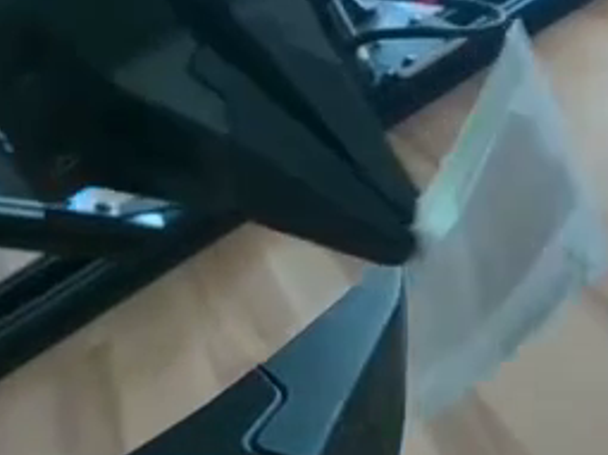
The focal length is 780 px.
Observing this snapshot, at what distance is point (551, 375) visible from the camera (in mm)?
259

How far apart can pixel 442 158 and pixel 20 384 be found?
0.253m

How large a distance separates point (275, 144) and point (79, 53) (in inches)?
1.38

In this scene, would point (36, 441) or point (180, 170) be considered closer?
point (180, 170)

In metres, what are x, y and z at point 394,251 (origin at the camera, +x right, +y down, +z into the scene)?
(0.016, 0.004, 0.138)

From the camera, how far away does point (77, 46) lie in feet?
0.445

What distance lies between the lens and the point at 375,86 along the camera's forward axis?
45.0 cm

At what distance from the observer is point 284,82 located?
0.145 m

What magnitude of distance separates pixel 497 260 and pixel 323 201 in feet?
0.106

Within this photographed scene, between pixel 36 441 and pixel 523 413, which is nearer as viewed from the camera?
pixel 523 413

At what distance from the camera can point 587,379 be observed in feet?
0.820

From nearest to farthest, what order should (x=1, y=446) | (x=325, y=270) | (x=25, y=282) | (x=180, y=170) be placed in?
(x=180, y=170)
(x=325, y=270)
(x=1, y=446)
(x=25, y=282)

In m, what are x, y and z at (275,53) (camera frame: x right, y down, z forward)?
(-0.005, -0.032, 0.145)

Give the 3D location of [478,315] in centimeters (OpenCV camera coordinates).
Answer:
(2.9, 1.4, 12.6)

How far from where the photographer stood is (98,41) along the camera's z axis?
137 millimetres

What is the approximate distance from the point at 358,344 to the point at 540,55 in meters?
0.402

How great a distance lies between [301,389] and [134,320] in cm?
38.0

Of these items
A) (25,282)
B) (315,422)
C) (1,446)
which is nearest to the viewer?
(315,422)

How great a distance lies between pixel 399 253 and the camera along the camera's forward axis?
13.7 cm

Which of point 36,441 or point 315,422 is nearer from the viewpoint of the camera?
point 315,422

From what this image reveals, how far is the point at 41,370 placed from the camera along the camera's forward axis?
451 millimetres

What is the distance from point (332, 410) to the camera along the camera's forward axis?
2.66 inches

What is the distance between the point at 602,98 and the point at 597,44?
6.0 centimetres
